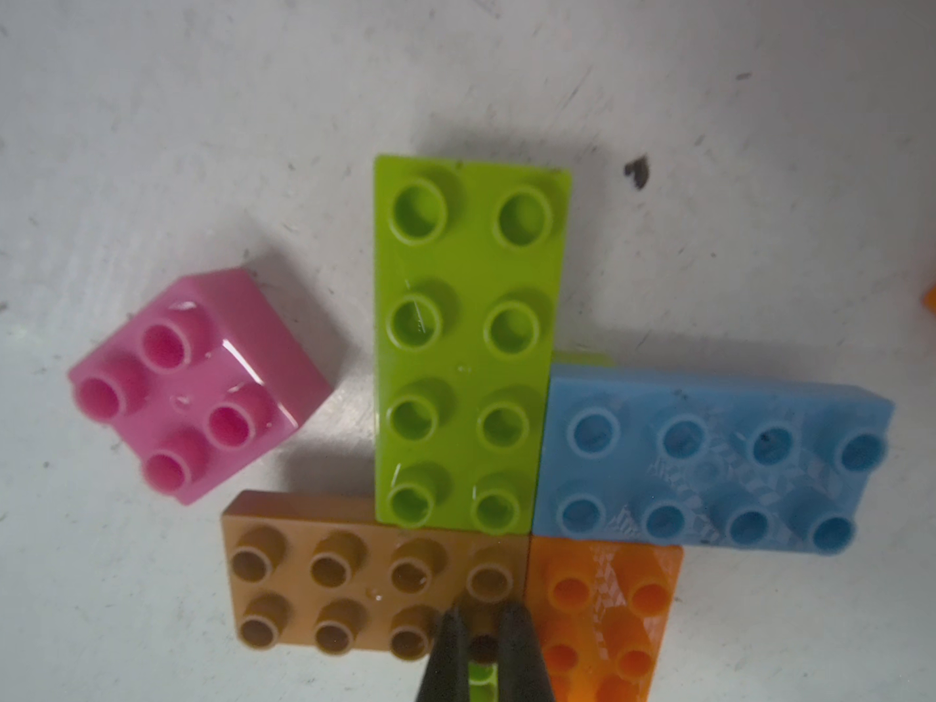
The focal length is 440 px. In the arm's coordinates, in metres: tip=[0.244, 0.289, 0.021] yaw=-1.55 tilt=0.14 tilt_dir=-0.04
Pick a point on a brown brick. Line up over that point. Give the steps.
Brown brick: pixel (367, 578)
Where the gripper would land: (456, 570)
Error right in the image ≈ -0.020 m
Error up in the image ≈ 0.011 m
Image right, in the arm's axes = (cos(yaw), sin(yaw)) = (cos(-1.55), sin(-1.55)) = (0.021, -1.000)
Image up, in the arm's axes = (-sin(yaw), cos(yaw)) = (1.000, 0.021)
Move = error right × image right + error up × image up = -0.020 × (0.021, -1.000) + 0.011 × (1.000, 0.021) = (0.011, 0.020) m
Target = tip + move = (0.244, 0.289) + (0.011, 0.020) = (0.255, 0.309) m
Distance to move = √(0.011² + 0.020²) = 0.023 m
Lined up already (within 0.02 m)? 0.023 ≥ 0.02, so no
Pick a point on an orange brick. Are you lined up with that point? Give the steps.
Orange brick: pixel (606, 620)
Where the gripper would land: (456, 570)
Error right in the image ≈ 0.030 m
Error up in the image ≈ 0.002 m
Image right, in the arm's axes = (cos(yaw), sin(yaw)) = (cos(-1.55), sin(-1.55)) = (0.021, -1.000)
Image up, in the arm's axes = (-sin(yaw), cos(yaw)) = (1.000, 0.021)
Move = error right × image right + error up × image up = 0.030 × (0.021, -1.000) + 0.002 × (1.000, 0.021) = (0.003, -0.030) m
Target = tip + move = (0.244, 0.289) + (0.003, -0.030) = (0.247, 0.259) m
Distance to move = √(0.003² + (-0.030)²) = 0.030 m
Lined up (within 0.02 m)? 0.030 ≥ 0.02, so no
